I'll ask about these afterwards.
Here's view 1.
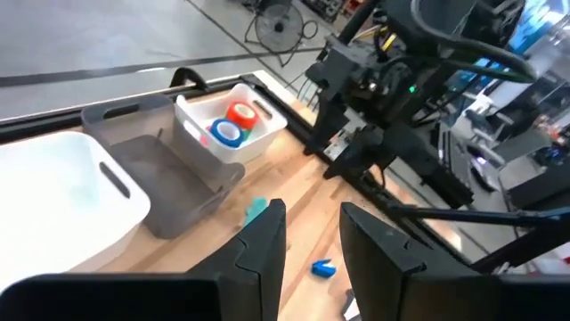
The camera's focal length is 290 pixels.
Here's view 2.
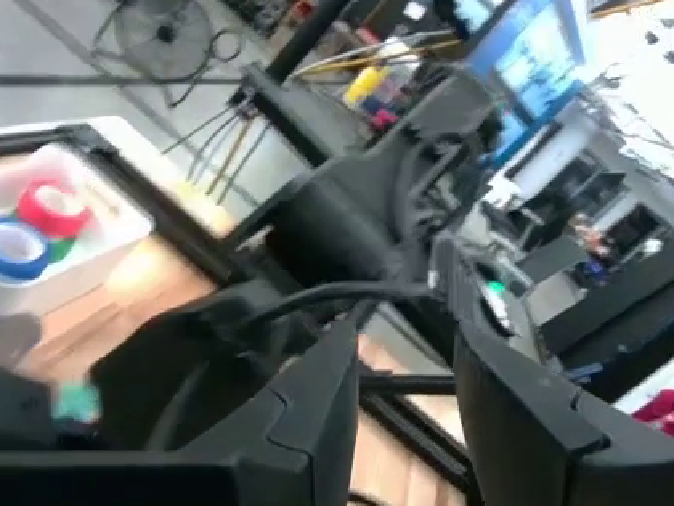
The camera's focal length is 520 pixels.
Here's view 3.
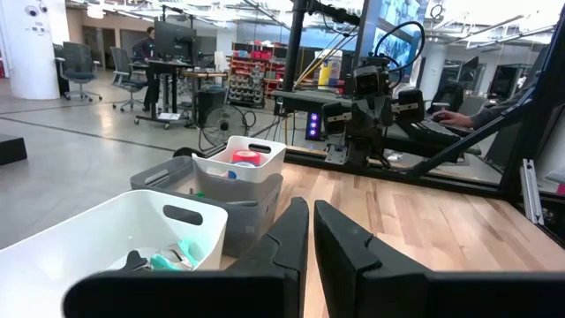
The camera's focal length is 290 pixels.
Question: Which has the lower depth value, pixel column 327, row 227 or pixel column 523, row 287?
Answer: Pixel column 523, row 287.

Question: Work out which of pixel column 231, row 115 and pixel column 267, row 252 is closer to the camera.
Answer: Pixel column 267, row 252.

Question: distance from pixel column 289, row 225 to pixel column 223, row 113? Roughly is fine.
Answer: 3672 mm.

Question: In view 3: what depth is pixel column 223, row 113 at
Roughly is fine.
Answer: 3615 mm.

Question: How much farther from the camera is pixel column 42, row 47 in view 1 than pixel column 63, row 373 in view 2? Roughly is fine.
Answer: 1363 mm.

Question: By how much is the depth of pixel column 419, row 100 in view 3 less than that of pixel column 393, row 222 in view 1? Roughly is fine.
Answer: 163 mm.

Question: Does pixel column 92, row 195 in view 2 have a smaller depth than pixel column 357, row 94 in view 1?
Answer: No.

